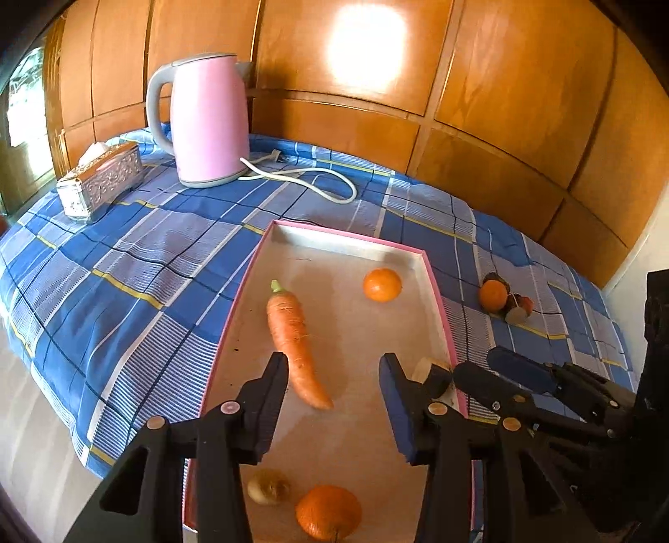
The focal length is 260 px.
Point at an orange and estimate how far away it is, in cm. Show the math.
Location: (381, 285)
Opposite edges: (362, 285), (402, 285)
Size in pixels = 402 - 362 = 40 px
True size ≈ 4.0 cm
Distance = focal length · true size / size in pixels = 260 · 4.0 / 40 = 26.0 cm
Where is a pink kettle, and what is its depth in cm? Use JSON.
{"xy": [207, 121], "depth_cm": 30.3}
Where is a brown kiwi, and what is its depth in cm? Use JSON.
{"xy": [268, 487], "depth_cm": 11.9}
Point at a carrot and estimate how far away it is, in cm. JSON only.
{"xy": [293, 338], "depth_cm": 18.5}
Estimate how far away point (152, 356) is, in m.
0.17
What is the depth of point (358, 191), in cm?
42.2
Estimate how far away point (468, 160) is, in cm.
42.7
